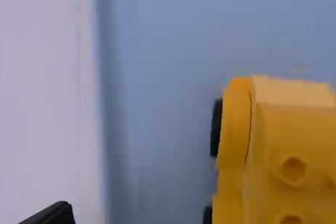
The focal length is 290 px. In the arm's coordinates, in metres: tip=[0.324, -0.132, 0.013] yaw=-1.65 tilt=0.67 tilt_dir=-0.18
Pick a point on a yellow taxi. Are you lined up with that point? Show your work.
Yellow taxi: pixel (297, 210)
Spot straight below the gripper: (204, 200)
Gap right in the image ≈ 0.022 m
Gap up in the image ≈ 0.004 m
Image right, in the arm's axes = (cos(yaw), sin(yaw)) = (cos(-1.65), sin(-1.65)) = (-0.079, -0.997)
Image up, in the arm's axes = (-sin(yaw), cos(yaw)) = (0.997, -0.079)
Move = gap right * image right + gap up * image up = 0.022 * (-0.079, -0.997) + 0.004 * (0.997, -0.079) = (0.002, -0.022) m
Goal = tip + move = (0.324, -0.132) + (0.002, -0.022) = (0.326, -0.154) m
Distance to move = sqrt(0.002^2 + (-0.022)^2) = 0.022 m
Lined up (within 0.02 m)? 0.022 >= 0.02, so no
